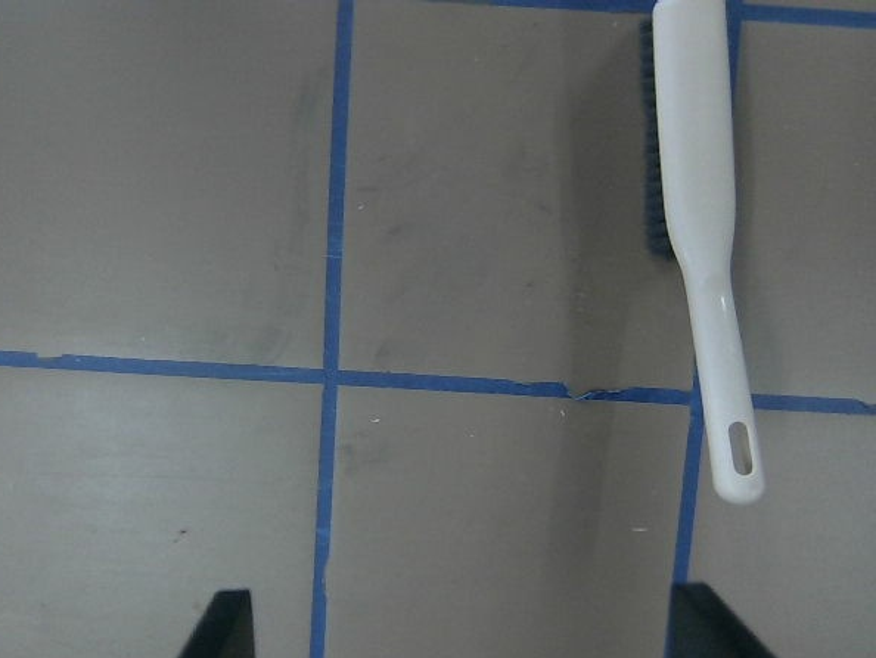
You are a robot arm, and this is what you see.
From the tips of the fingers, how far is it to the brush at x=699, y=222? -> 29.1 centimeters
